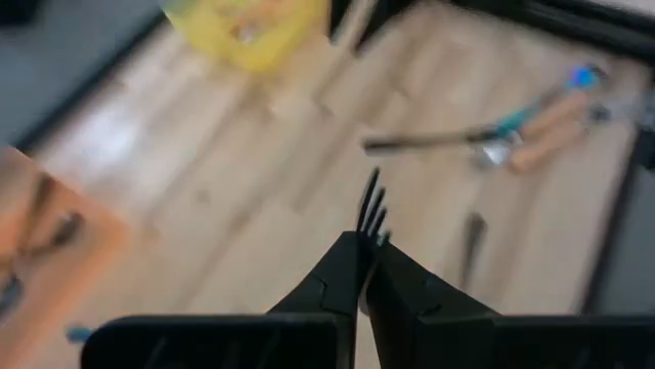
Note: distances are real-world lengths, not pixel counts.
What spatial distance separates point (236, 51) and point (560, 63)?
48.1 centimetres

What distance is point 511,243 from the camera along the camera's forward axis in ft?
1.262

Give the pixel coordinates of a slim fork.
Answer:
[370, 200]

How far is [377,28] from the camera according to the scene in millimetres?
287

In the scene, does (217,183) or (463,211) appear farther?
(217,183)

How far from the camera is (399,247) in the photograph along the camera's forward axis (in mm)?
394

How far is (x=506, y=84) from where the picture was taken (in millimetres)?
478

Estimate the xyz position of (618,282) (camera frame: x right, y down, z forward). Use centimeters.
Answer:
(31.4, 10.3, 35.8)

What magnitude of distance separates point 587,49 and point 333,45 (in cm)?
38.5

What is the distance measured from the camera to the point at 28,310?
39.6 cm

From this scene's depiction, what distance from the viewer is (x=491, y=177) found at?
0.420 m

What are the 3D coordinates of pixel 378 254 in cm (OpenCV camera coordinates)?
(1.3, 1.8, 8.9)

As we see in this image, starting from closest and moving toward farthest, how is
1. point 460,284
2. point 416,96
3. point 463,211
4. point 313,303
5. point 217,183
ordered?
point 313,303 → point 460,284 → point 463,211 → point 217,183 → point 416,96

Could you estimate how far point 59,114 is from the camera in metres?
0.509

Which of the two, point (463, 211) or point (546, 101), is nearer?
point (463, 211)

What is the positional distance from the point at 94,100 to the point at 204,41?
200mm

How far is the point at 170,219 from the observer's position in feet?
1.414

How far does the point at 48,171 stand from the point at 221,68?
0.294 metres
